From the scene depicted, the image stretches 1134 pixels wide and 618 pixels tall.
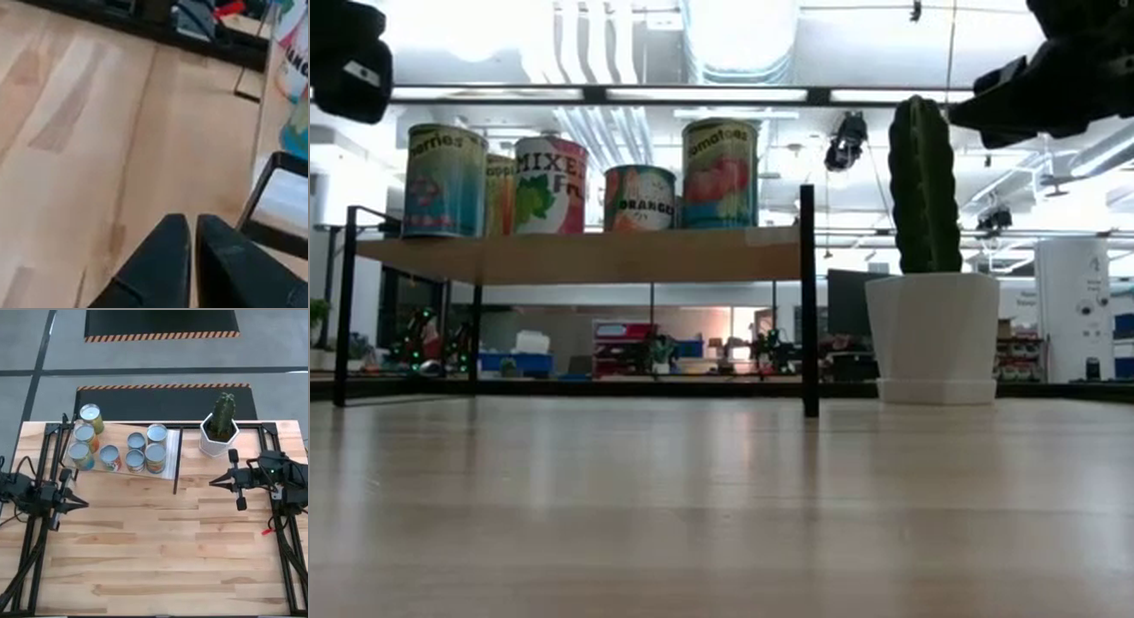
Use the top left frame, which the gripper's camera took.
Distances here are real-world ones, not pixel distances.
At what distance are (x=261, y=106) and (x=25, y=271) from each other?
7.38 inches

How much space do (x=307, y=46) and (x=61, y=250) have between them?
0.700 ft

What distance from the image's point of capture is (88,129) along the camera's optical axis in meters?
0.50

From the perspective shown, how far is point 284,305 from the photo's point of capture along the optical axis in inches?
2.71

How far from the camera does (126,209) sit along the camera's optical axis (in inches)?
16.90

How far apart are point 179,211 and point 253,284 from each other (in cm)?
37.1

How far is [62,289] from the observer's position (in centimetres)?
35.2

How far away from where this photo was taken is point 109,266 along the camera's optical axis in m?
0.38

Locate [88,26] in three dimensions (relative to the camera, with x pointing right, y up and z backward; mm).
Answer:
(-84, 163, -682)

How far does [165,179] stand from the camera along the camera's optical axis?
18.57 inches

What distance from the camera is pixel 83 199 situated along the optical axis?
424 millimetres

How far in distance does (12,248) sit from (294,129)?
209 millimetres

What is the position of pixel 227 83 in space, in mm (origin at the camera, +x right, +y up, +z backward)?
(90, 86, -655)

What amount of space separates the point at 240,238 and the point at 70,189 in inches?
13.64

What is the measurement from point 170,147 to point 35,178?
5.67 inches

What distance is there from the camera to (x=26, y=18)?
2.155 feet

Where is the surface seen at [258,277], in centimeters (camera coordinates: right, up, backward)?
(1.5, -1.8, -7.7)

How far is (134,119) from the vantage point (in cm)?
53.7
